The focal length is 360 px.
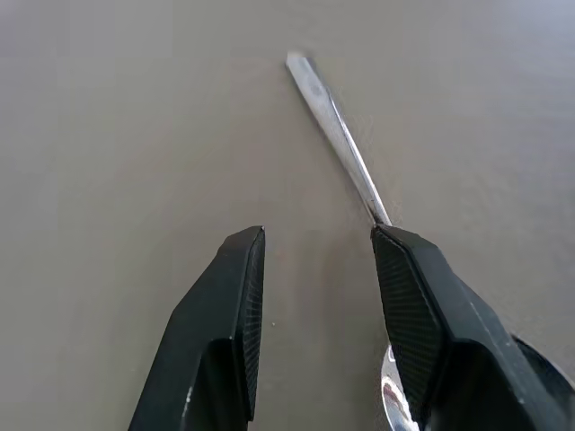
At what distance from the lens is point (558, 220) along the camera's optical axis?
112mm

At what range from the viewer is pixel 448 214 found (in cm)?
11.7

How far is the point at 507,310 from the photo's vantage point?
4.08 inches

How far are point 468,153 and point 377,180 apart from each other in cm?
3.4

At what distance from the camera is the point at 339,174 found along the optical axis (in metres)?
0.126

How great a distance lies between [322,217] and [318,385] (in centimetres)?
5.3

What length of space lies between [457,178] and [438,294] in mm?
70

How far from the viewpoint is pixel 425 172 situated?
12.2 centimetres

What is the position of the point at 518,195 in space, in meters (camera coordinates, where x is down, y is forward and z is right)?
(-0.007, 0.117, 0.077)

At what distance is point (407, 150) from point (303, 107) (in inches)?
1.72

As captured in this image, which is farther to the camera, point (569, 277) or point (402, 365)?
point (569, 277)

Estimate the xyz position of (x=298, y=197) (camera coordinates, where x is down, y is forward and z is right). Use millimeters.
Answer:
(-7, 124, 4)

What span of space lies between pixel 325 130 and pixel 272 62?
40mm

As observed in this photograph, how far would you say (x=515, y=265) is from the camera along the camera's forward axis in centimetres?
10.9

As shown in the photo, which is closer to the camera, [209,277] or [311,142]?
[209,277]

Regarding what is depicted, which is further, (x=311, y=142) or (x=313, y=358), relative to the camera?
(x=311, y=142)

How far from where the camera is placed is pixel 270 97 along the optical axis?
141 mm

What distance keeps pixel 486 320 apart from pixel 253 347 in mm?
43

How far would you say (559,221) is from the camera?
112 mm

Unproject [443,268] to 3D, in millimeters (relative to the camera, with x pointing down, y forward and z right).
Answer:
(10, 70, 31)

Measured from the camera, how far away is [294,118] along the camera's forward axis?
13.8cm
